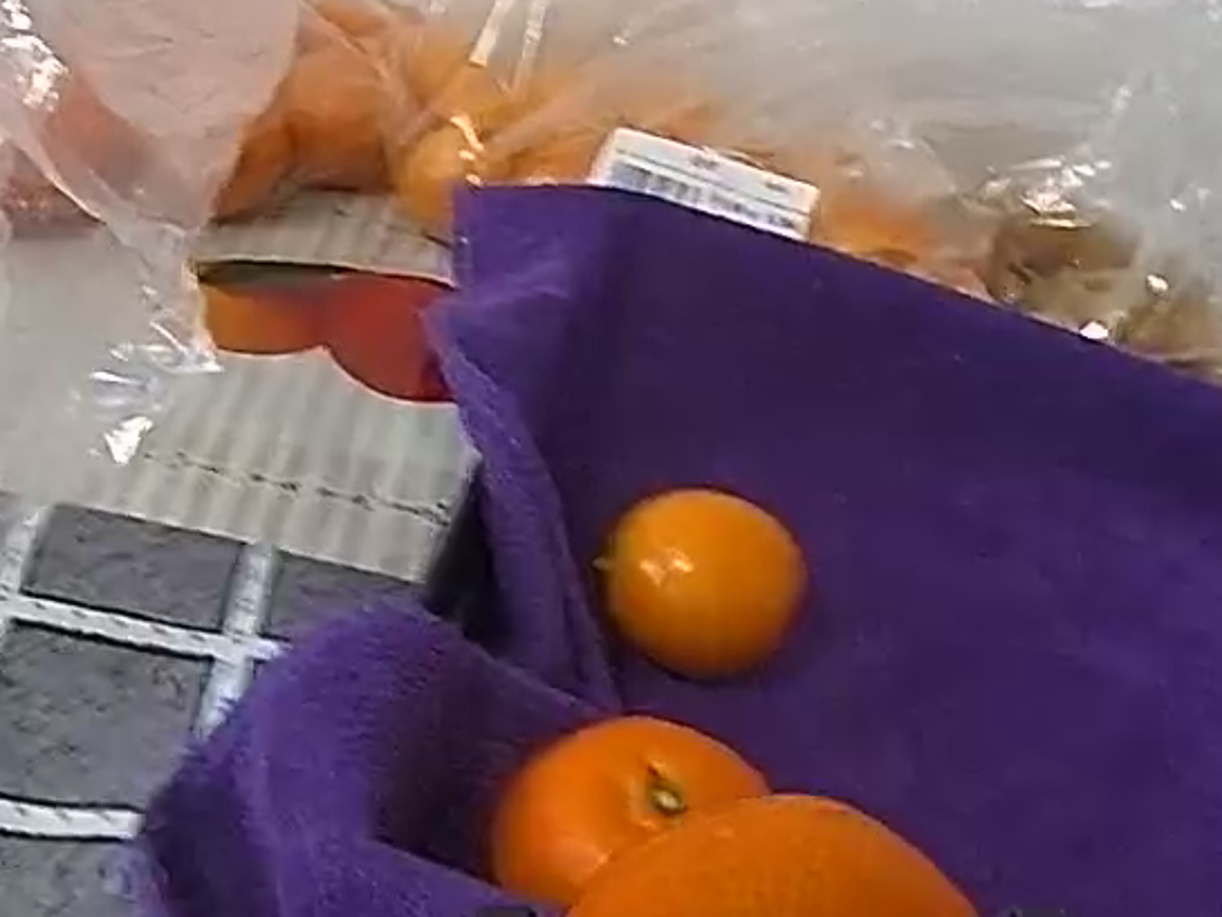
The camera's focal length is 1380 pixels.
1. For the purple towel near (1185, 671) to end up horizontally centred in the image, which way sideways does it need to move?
left
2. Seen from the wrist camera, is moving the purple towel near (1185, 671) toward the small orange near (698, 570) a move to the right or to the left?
left
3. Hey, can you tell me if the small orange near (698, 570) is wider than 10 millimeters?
yes
